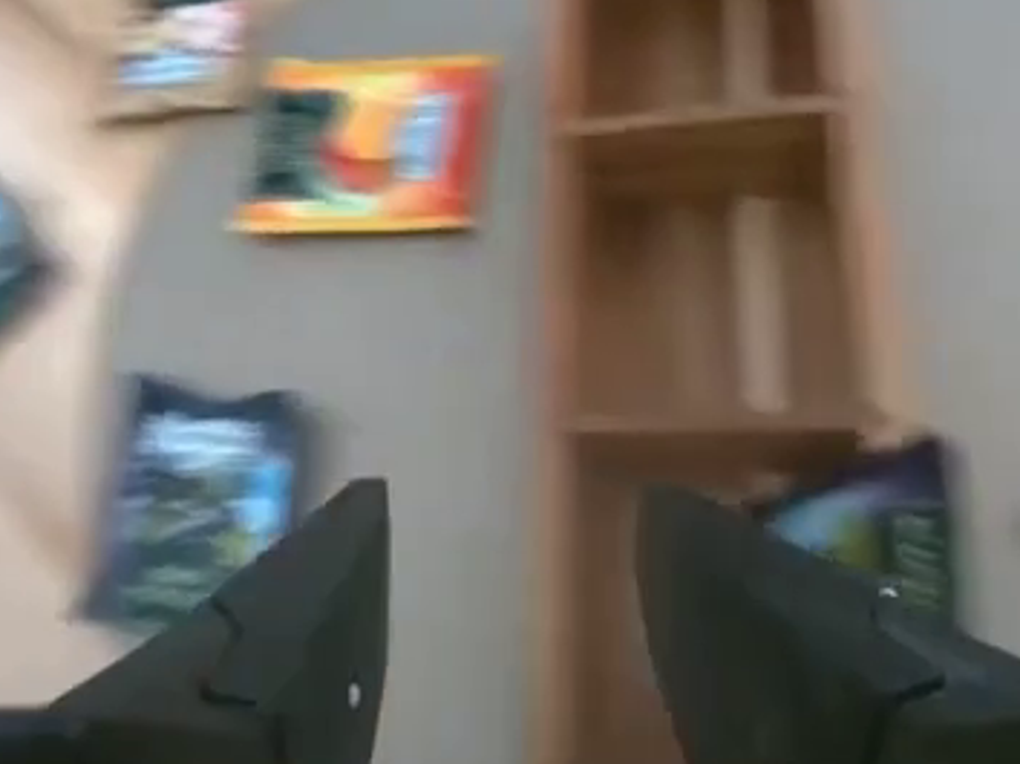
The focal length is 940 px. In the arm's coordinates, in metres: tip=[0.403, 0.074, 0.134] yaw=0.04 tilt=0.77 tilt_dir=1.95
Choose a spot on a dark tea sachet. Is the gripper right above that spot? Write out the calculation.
Dark tea sachet: pixel (206, 465)
Spot straight below the gripper: (648, 621)
Error right in the picture ≈ -0.121 m
Error up in the picture ≈ 0.046 m
Picture right, in the arm's axes = (cos(yaw), sin(yaw)) = (cos(0.04), sin(0.04)) = (0.999, 0.040)
Picture up, in the arm's axes = (-sin(yaw), cos(yaw)) = (-0.040, 0.999)
Move = error right × picture right + error up × picture up = -0.121 × (0.999, 0.040) + 0.046 × (-0.040, 0.999) = (-0.123, 0.041) m
Goal = tip + move = (0.403, 0.074) + (-0.123, 0.041) = (0.280, 0.115) m
Length of the move = √((-0.123)² + 0.041²) = 0.130 m
Lined up (within 0.02 m)? 0.130 ≥ 0.02, so no
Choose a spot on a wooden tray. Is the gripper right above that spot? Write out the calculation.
Wooden tray: pixel (718, 370)
Spot straight below the gripper: (648, 621)
Error right in the picture ≈ 0.023 m
Error up in the picture ≈ 0.061 m
Picture right, in the arm's axes = (cos(yaw), sin(yaw)) = (cos(0.04), sin(0.04)) = (0.999, 0.040)
Picture up, in the arm's axes = (-sin(yaw), cos(yaw)) = (-0.040, 0.999)
Move = error right × picture right + error up × picture up = 0.023 × (0.999, 0.040) + 0.061 × (-0.040, 0.999) = (0.021, 0.062) m
Goal = tip + move = (0.403, 0.074) + (0.021, 0.062) = (0.424, 0.136) m
Length of the move = √(0.021² + 0.062²) = 0.065 m
Lined up (within 0.02 m)? 0.065 ≥ 0.02, so no
